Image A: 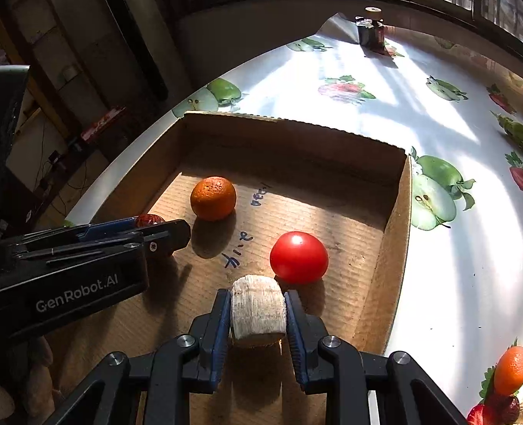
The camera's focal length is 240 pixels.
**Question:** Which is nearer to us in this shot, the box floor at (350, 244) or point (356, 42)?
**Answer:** the box floor at (350, 244)

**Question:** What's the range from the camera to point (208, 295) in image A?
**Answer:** 14.0 centimetres

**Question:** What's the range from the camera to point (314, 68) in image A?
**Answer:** 31.4 centimetres

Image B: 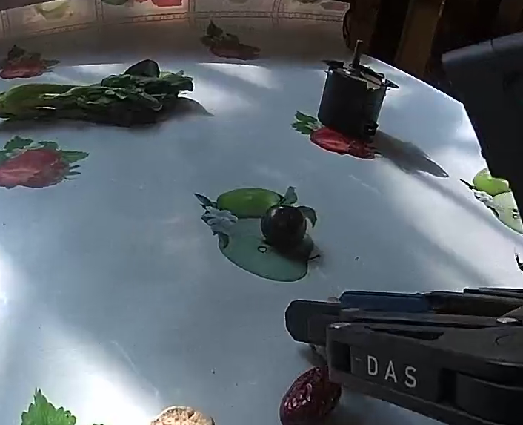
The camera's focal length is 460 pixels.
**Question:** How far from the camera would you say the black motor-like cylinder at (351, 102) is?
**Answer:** 41.5 centimetres

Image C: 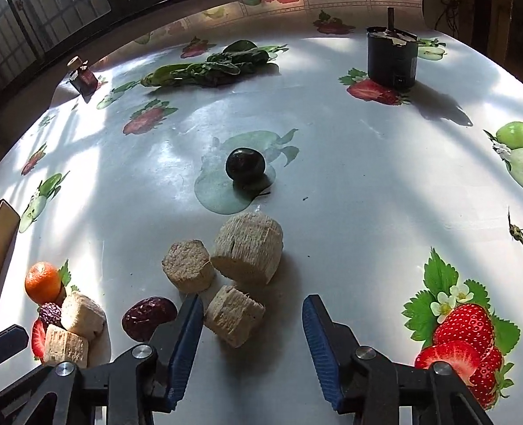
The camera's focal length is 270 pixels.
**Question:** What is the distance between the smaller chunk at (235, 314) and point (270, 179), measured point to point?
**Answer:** 10.5 centimetres

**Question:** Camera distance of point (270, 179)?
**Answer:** 18.9 centimetres

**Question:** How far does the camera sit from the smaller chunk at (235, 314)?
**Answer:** 11.2 centimetres

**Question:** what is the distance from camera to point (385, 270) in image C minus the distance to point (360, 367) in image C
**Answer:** 6.3 centimetres

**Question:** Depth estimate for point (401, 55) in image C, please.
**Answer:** 21.4 centimetres

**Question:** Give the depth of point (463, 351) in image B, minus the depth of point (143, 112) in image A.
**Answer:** -137.1 centimetres

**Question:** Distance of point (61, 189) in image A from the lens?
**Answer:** 110.0 centimetres

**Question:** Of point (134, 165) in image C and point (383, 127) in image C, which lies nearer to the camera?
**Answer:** point (383, 127) in image C

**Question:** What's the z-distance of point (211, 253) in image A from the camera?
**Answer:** 15.7 centimetres

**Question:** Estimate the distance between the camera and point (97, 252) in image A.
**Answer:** 7.1 centimetres

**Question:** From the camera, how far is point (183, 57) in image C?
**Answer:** 44.1 centimetres

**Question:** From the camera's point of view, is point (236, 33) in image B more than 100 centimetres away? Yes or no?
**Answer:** no

